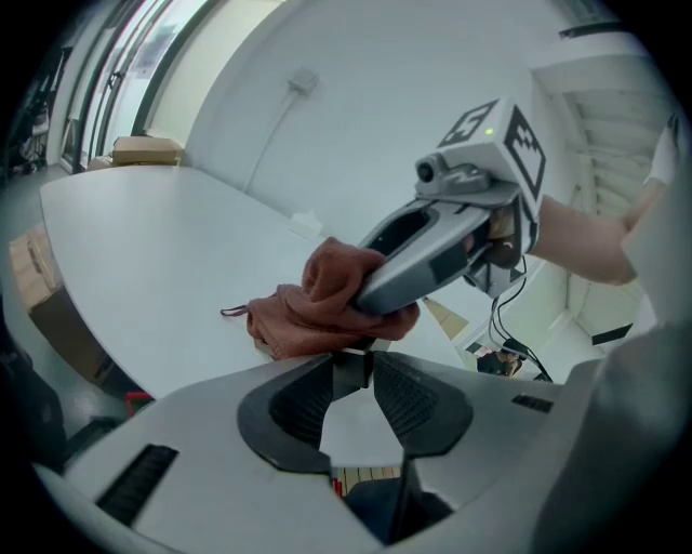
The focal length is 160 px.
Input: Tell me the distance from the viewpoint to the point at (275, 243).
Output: About 0.364 metres.
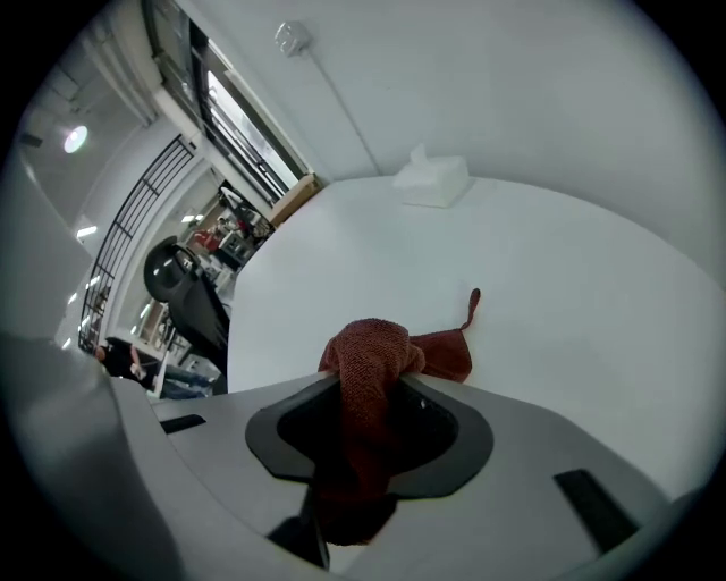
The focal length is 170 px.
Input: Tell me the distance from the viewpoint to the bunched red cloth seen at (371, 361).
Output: About 0.091 metres.
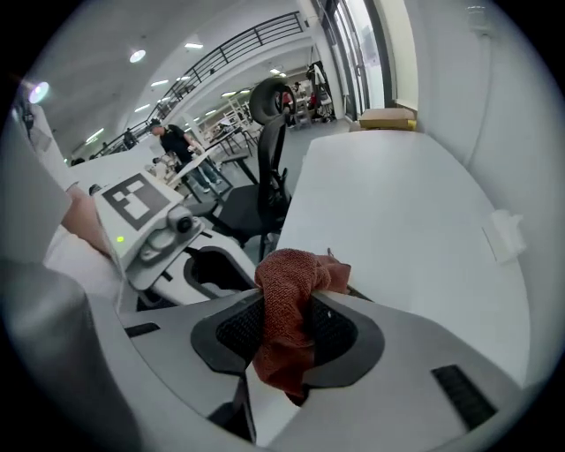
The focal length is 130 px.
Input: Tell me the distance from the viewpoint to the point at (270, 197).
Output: About 0.764 metres.
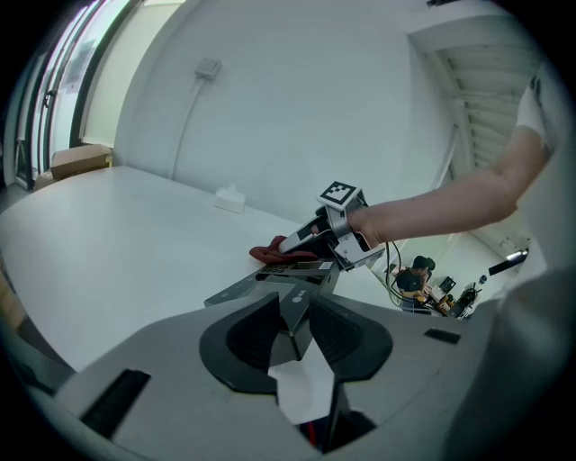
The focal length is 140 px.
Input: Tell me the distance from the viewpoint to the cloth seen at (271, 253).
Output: About 0.253 metres.
